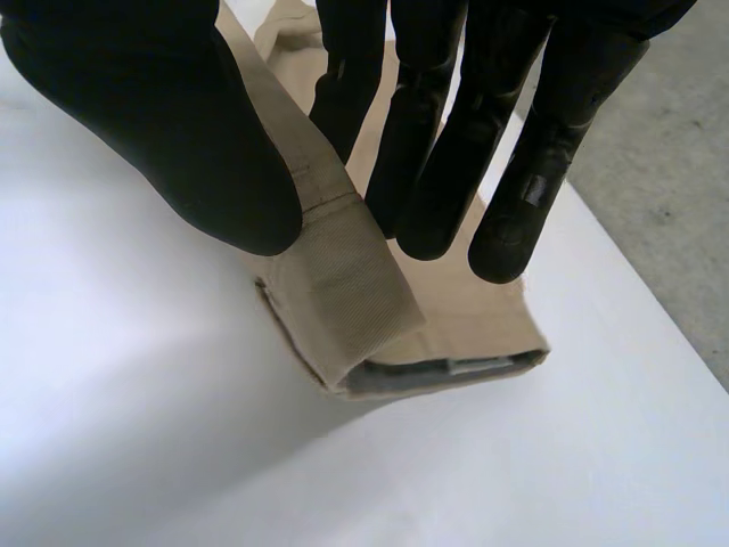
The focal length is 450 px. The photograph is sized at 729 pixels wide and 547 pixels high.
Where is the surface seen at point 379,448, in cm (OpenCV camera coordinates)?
(1.7, 15.8, 39.6)

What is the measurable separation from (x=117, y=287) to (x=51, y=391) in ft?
0.296

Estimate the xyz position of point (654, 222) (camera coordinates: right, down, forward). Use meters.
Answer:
(0.407, -0.065, 0.616)

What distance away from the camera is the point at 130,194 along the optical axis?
15.88 inches

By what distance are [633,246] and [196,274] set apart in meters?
0.592

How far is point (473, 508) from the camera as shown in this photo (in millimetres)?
399

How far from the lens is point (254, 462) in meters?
0.356

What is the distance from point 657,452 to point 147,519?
1.721 feet

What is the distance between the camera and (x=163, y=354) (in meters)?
0.365

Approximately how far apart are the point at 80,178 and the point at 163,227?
0.268 ft

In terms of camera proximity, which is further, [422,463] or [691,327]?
[691,327]

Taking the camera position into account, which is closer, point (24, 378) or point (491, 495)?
point (24, 378)

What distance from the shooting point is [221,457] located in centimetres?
34.7

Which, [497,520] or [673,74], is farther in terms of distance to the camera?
[673,74]

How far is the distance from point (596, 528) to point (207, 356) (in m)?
0.402

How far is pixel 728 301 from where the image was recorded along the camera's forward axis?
57.4cm

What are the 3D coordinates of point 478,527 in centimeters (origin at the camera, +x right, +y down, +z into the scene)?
(10.4, 22.6, 39.1)

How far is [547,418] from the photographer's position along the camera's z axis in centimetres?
47.2

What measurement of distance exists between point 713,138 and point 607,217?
0.155m

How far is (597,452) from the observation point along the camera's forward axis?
0.474 meters

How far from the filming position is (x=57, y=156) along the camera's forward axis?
1.289 feet

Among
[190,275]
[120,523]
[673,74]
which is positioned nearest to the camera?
[120,523]

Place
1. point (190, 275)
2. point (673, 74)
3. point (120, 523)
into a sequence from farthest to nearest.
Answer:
point (673, 74), point (190, 275), point (120, 523)
